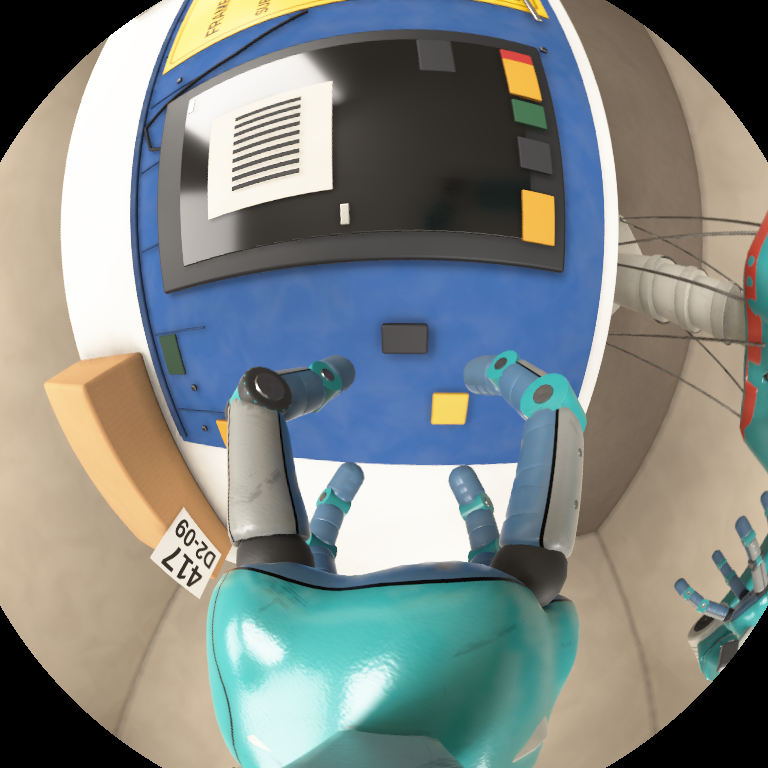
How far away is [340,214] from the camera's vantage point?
0.200 metres

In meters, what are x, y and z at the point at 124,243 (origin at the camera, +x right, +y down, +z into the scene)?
(-0.393, -0.213, 0.225)

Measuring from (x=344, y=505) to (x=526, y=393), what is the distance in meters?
0.102

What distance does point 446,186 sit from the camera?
18.1cm

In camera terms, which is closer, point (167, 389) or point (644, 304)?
point (167, 389)

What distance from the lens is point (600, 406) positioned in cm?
106.7

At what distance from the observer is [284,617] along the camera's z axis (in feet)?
0.081

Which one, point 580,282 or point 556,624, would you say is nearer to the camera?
point 556,624

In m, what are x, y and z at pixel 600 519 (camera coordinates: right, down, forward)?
(1.798, 1.125, 1.500)

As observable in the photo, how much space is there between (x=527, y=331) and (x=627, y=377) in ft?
4.381

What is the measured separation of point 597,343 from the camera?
24.3 cm

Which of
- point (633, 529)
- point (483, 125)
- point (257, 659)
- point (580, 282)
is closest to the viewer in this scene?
point (257, 659)

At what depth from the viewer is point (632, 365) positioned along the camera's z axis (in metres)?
0.947

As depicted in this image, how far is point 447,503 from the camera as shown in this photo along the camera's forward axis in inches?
14.65

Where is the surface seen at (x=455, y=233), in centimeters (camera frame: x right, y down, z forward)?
(6.2, -13.1, 20.2)

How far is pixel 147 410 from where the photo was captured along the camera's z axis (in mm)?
315

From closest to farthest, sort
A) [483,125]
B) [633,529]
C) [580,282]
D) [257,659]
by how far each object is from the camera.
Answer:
[257,659] → [483,125] → [580,282] → [633,529]

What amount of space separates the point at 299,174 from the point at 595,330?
1.146 feet

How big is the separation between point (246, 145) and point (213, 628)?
1.067 ft

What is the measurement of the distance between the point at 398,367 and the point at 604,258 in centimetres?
26.8

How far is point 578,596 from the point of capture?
112.6cm

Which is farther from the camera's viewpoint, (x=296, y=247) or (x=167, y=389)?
(x=167, y=389)

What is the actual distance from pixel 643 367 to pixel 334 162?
161.7cm
